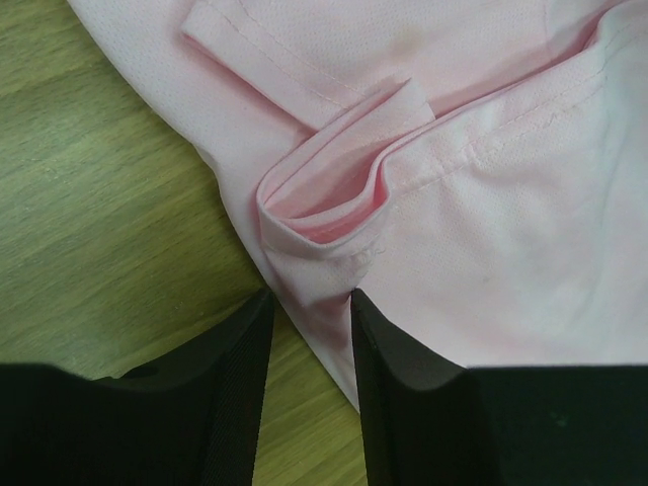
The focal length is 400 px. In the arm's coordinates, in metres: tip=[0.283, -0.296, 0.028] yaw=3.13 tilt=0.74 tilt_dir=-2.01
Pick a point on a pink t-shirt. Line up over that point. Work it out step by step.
Pink t-shirt: at (486, 203)
Where the gripper would land: (309, 297)
Error right in the image ≈ 0.071 m
Error up in the image ≈ 0.034 m
Image right, in the arm's axes = (cos(yaw), sin(yaw)) = (cos(3.13), sin(3.13)) = (-1.000, 0.012)
Image up, in the arm's axes = (-sin(yaw), cos(yaw)) = (-0.012, -1.000)
Move = error right × image right + error up × image up = 0.071 × (-1.000, 0.012) + 0.034 × (-0.012, -1.000) = (-0.071, -0.033) m
New position = tip + move = (0.283, -0.296) + (-0.071, -0.033) = (0.212, -0.329) m
Length of the move = √((-0.071)² + (-0.033)²) = 0.078 m
Already lined up (within 0.02 m)? 0.078 ≥ 0.02, so no
